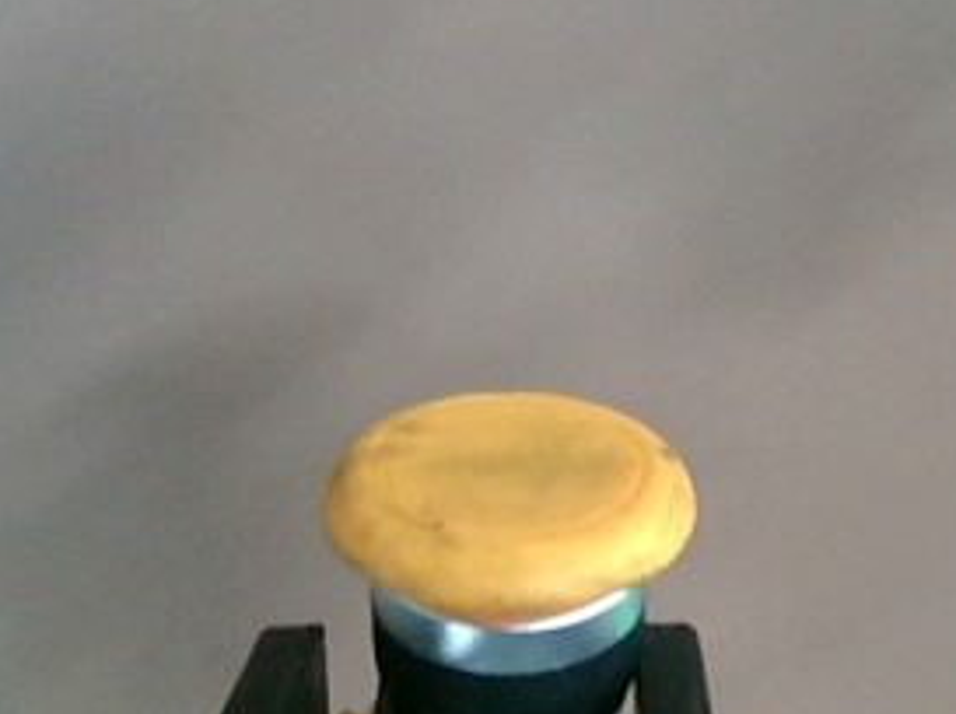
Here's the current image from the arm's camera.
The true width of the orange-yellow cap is 3.9 centimetres.
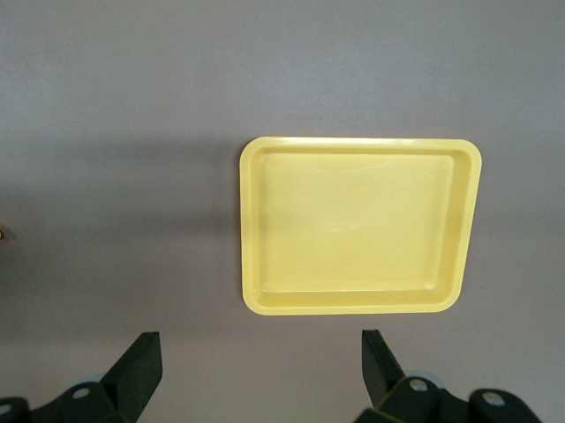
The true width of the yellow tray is 33.5 centimetres.
